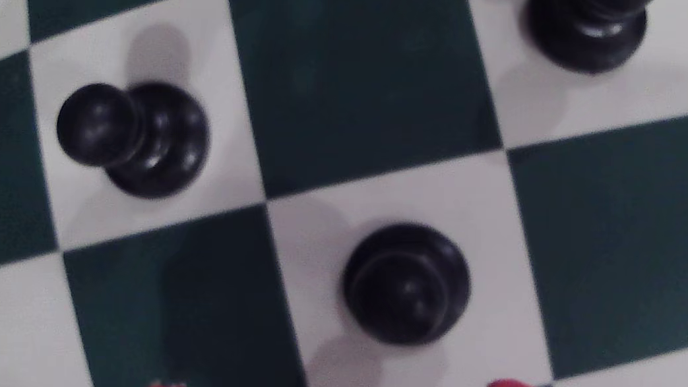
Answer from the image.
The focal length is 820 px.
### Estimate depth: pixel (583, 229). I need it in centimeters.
~12.0 centimeters

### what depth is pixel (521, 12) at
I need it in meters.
~0.122 meters

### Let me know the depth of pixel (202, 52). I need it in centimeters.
~12.8 centimeters

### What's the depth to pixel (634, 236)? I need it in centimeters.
~11.9 centimeters

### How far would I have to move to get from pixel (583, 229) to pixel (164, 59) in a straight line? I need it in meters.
~0.072 meters

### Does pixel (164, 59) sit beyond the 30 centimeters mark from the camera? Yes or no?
no

